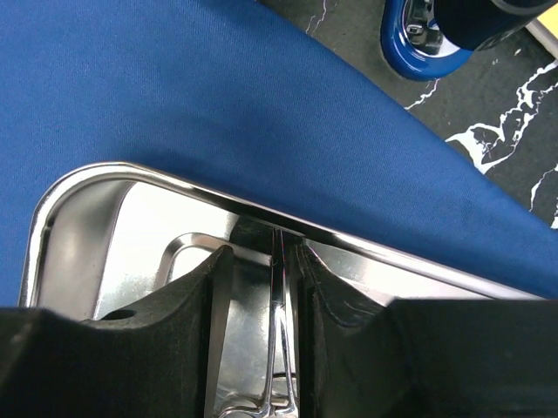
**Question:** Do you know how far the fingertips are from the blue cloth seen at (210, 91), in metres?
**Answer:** 0.069 metres

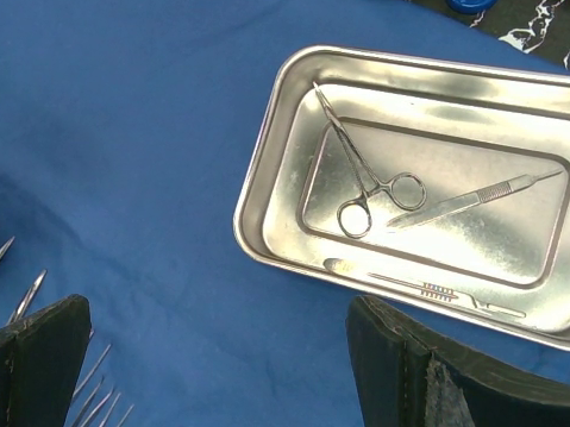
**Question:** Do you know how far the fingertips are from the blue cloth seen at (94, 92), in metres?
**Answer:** 0.351 metres

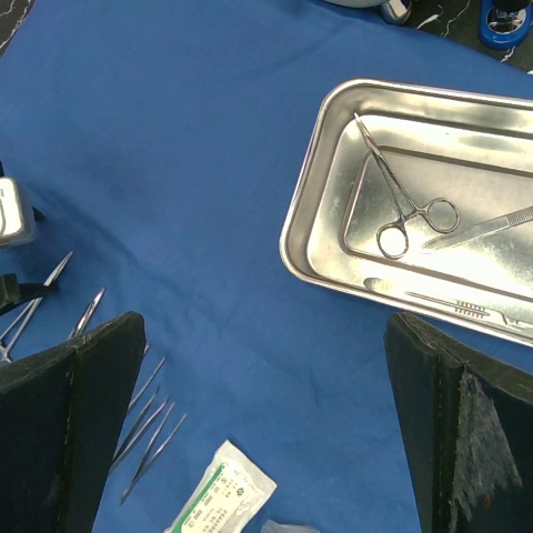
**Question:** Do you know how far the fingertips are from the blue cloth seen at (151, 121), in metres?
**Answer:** 0.351 metres

